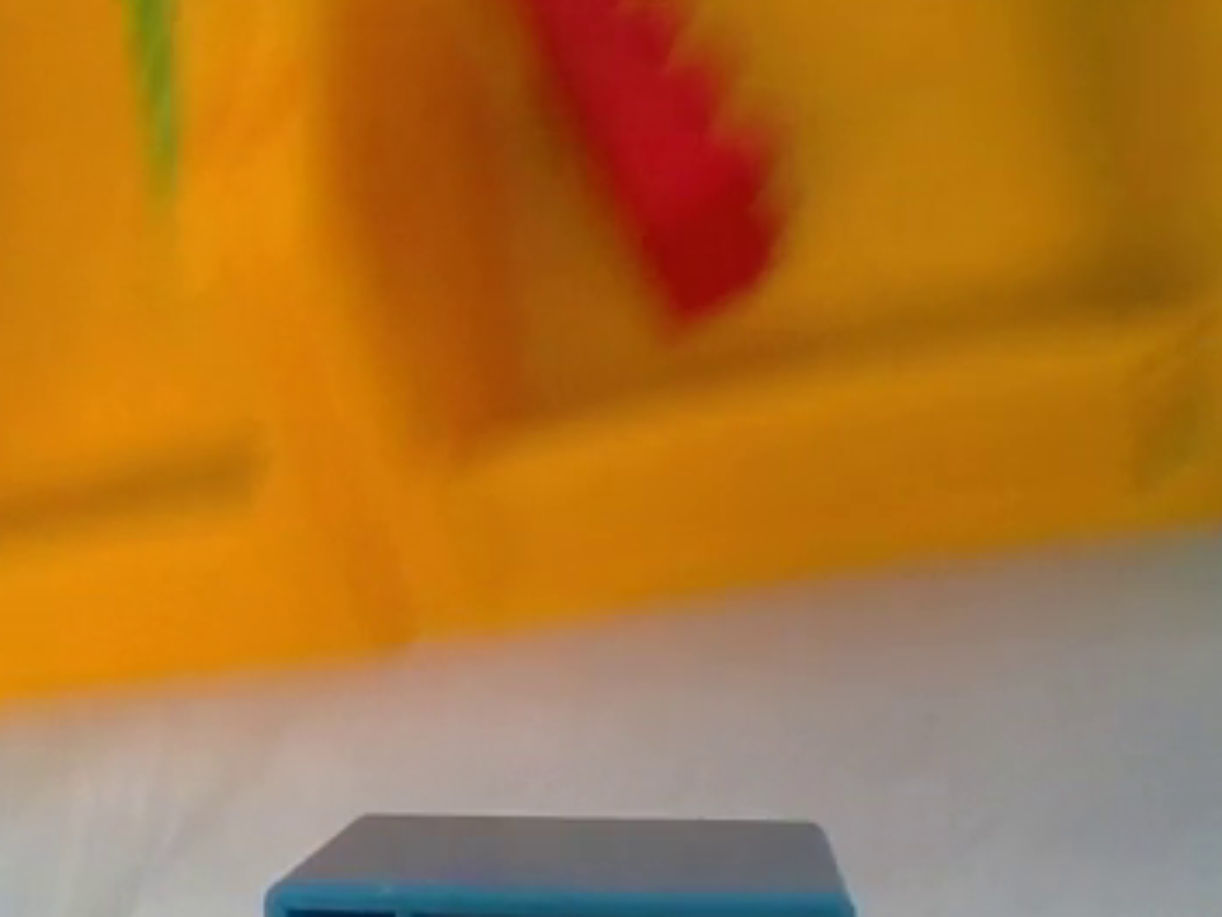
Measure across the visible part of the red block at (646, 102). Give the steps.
True size ≈ 2.1 cm
Edges: (584, 136), (709, 68)
Apparent size = √((709 - 584)² + (136 - 68)²) = 142 px
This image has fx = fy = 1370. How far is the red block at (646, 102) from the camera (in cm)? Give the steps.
Depth = focal length × true size / apparent size = 1370 × 2.1 / 142 = 20.3 cm
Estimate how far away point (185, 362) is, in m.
0.258
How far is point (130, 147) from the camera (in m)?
0.275
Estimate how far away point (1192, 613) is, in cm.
19.7
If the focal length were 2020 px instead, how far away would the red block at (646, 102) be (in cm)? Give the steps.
Depth = focal length × true size / apparent size = 2020 × 2.1 / 142 = 29.9 cm
